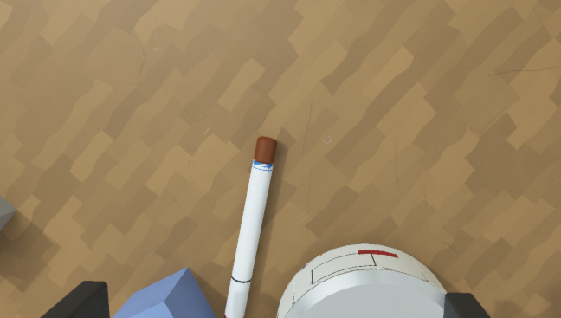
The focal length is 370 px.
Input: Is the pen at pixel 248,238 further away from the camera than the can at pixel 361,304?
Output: yes
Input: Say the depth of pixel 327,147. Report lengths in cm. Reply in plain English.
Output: Pixel 327,147 sits 17.4 cm from the camera.
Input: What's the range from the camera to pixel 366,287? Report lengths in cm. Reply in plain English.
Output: From where the picture was taken, pixel 366,287 is about 14.7 cm away.
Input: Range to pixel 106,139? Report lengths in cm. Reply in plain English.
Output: Relative to the camera, pixel 106,139 sits at a depth of 18.1 cm.
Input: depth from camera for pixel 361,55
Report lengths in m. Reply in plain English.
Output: From the viewpoint of this photo, pixel 361,55 is 0.166 m away.
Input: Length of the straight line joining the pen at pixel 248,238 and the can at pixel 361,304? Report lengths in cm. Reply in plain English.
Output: In the real scene, the pen at pixel 248,238 and the can at pixel 361,304 are separated by 5.7 cm, point to point.
